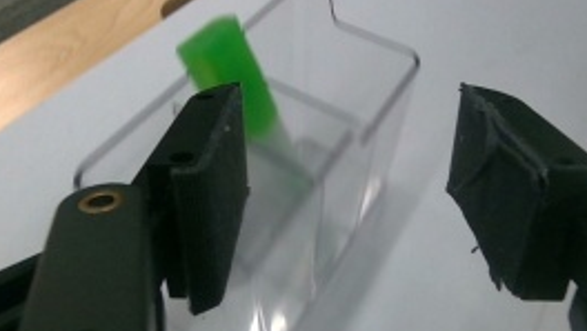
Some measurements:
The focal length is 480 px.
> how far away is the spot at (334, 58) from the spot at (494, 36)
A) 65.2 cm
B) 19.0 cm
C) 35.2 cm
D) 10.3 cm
B)
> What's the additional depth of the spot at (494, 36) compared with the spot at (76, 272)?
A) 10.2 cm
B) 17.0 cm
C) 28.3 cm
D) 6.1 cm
C)
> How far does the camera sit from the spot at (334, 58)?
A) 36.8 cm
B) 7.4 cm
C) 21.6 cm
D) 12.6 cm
C)
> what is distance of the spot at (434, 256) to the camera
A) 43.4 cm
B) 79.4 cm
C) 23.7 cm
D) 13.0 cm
C)
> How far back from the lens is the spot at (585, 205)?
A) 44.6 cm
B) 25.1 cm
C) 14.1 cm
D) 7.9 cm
D)
